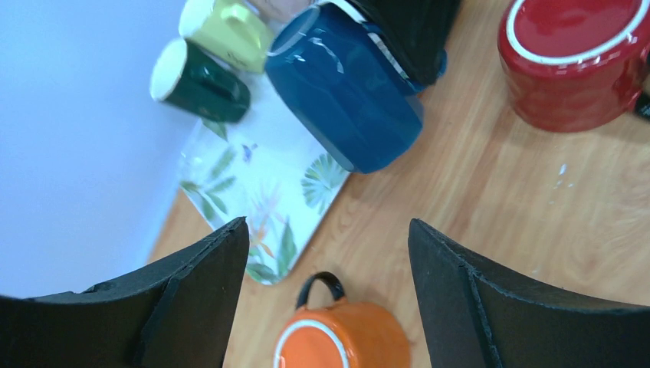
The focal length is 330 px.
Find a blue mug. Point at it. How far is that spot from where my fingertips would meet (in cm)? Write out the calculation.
Where the fingertips would meet: at (327, 226), depth ≈ 14.9 cm
Blue mug: at (339, 84), depth ≈ 20.2 cm
Forward = object depth − fingertip depth = 20.2 − 14.9 = 5.3 cm
Right of the fingertips ≈ 0.7 cm
Down from the fingertips ≈ -8.0 cm
Distance = √(forward² + right² + down²) = √(5.3² + 0.7² + (-8.0)²) = 9.6 cm
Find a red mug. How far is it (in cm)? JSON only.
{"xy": [574, 42], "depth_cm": 19.1}
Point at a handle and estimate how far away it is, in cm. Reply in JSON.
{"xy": [326, 276], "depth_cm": 31.8}
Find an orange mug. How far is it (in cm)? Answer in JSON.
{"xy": [346, 335], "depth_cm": 23.2}
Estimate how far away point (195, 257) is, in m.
0.096
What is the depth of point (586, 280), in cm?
22.7
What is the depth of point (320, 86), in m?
0.203
